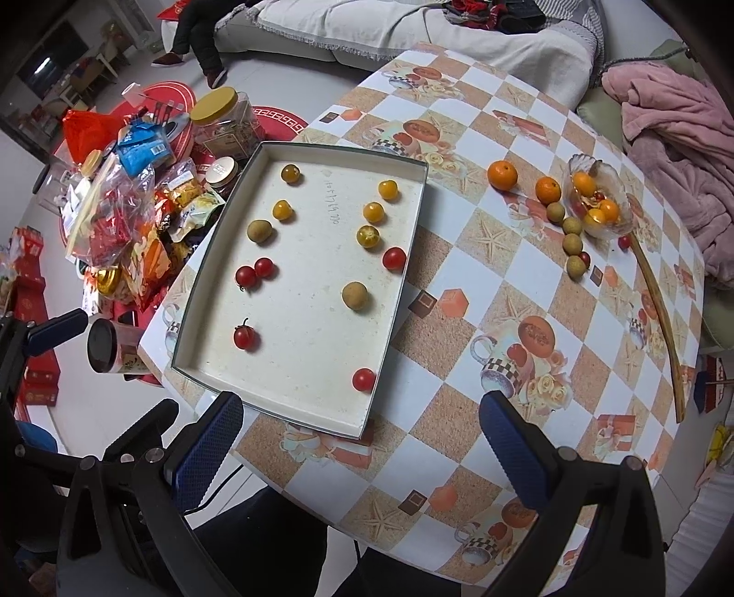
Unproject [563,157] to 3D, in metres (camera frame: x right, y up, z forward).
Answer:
(0.313, 0.241, 0.300)

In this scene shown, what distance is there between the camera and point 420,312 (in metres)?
0.276

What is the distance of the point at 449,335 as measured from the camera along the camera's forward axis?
0.270 m

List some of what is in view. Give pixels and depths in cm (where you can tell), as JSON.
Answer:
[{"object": "shallow tray", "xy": [415, 230]}, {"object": "table", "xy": [528, 294], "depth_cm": 27.0}, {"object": "long wooden stick", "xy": [663, 320]}, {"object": "glass bowl", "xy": [617, 221]}]

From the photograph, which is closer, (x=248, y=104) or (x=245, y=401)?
(x=245, y=401)

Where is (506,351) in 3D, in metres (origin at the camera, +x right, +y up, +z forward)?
(0.150, -0.039, 0.262)

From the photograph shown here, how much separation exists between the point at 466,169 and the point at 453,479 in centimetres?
35.9

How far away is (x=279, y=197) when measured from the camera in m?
0.306

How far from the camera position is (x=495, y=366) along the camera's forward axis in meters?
0.260

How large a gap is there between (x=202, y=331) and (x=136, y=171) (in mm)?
469

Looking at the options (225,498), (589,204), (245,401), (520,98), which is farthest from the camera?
(225,498)

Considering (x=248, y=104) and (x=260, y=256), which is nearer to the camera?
(x=260, y=256)

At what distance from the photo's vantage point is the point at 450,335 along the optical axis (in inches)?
10.62

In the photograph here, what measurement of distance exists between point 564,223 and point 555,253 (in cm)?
4.3

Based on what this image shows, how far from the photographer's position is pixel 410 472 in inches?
9.68

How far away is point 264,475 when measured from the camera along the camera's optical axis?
0.249 metres

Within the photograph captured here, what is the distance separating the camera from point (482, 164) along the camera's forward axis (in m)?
0.304

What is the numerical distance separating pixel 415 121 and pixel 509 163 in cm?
14.4
